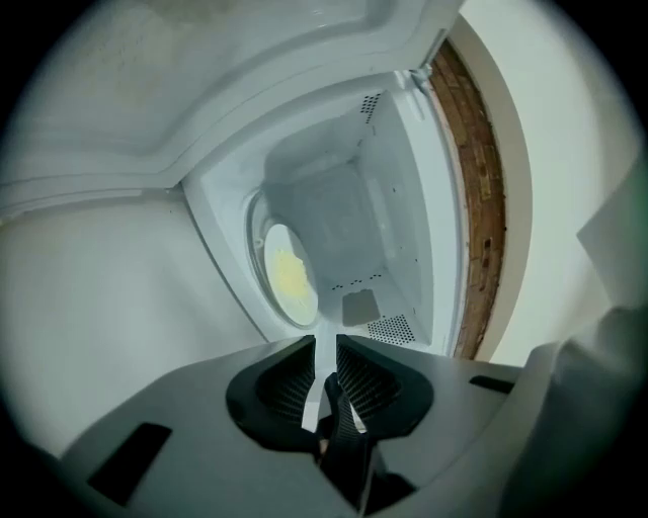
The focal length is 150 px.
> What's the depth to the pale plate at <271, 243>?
The depth is 7.6 inches.
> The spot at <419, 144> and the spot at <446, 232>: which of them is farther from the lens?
The spot at <446, 232>, I'd say.
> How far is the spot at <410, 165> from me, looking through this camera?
The spot at <410, 165> sits about 4.2 inches away.
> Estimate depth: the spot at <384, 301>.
Somewhere near 11.3 inches.
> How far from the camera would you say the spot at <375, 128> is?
About 5.1 inches.
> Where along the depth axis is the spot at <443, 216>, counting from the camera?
Roughly 4.1 inches from the viewpoint.
